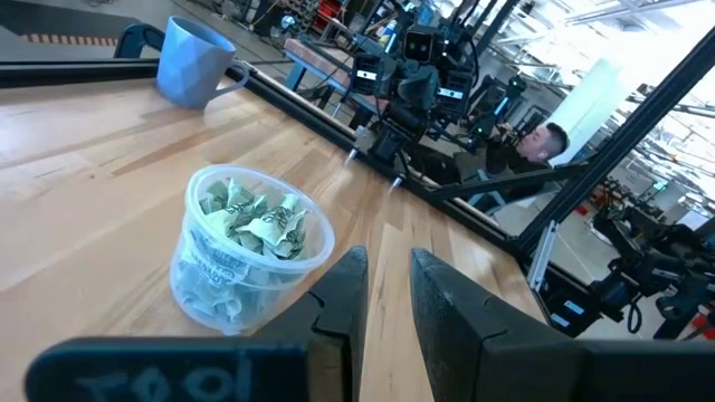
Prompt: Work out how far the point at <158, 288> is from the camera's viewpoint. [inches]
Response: roughly 10.1 in

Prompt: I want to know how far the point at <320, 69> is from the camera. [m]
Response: roughly 1.758 m

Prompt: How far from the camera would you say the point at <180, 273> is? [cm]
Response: roughly 22.8 cm

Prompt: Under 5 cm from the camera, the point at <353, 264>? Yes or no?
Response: no

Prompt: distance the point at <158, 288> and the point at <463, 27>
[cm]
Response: roughly 56.0 cm

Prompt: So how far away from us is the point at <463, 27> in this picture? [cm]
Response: roughly 57.4 cm

